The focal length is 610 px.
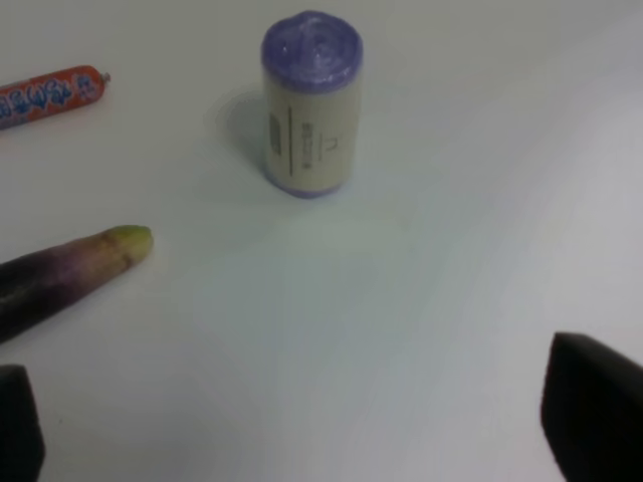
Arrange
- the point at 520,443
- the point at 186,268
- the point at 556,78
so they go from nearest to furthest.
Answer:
the point at 520,443 < the point at 186,268 < the point at 556,78

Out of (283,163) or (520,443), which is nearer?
(520,443)

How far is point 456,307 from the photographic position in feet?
1.354

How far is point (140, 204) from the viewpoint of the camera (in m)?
0.449

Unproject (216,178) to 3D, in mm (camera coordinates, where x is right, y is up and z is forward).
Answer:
(-83, 57, 464)

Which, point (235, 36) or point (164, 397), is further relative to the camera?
point (235, 36)

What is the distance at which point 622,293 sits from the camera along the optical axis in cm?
42.3

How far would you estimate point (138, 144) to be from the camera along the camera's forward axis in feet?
1.570

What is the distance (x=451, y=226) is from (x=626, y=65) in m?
0.244

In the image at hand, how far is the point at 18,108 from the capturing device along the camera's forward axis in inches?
18.43

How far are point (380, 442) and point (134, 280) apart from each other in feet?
0.632

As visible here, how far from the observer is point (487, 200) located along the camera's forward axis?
461 millimetres

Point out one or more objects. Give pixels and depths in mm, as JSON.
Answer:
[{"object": "aubergine", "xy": [71, 271], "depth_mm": 382}, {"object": "sausage stick", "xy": [45, 95], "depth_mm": 471}, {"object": "roll", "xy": [310, 105], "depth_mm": 368}]

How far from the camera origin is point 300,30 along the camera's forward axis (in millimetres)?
365

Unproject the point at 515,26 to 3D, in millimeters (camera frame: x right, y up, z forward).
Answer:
(172, 207, 567)

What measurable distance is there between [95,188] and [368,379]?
0.797 feet

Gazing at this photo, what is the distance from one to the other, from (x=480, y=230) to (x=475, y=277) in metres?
0.040

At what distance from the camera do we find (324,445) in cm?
36.1
